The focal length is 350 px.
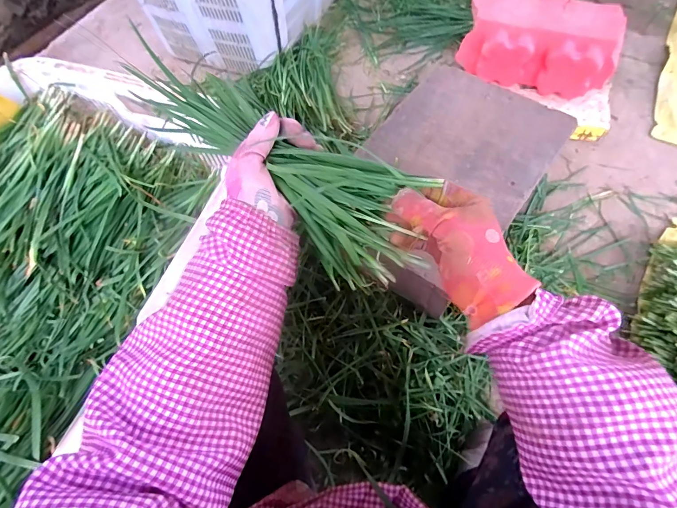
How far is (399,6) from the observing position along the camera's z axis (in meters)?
1.12

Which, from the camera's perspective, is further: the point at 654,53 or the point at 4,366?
the point at 654,53

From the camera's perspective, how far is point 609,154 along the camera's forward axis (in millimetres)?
858

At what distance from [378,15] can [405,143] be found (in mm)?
739

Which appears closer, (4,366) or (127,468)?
(127,468)

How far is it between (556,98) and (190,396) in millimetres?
1016

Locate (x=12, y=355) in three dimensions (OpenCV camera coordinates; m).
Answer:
(-0.436, 0.136, 0.468)

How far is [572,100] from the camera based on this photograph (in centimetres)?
86.7

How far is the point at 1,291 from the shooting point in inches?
19.71

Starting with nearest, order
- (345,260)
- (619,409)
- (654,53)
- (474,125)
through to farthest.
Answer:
(619,409) < (345,260) < (474,125) < (654,53)

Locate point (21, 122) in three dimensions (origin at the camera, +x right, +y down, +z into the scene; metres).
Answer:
(-0.494, -0.204, 0.545)

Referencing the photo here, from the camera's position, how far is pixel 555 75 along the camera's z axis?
822 mm

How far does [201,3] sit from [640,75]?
3.838 feet

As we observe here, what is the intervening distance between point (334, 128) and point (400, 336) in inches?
21.82

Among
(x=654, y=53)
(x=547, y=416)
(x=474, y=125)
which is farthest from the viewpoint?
(x=654, y=53)

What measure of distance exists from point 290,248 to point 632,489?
292 millimetres

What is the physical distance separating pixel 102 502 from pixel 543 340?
12.26 inches

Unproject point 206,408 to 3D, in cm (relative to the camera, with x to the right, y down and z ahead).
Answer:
(-10.4, 12.2, 27.6)

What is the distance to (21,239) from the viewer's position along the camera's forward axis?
509mm

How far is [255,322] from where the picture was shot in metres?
0.31

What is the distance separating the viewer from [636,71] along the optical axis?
960mm

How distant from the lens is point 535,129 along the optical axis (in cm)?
62.7
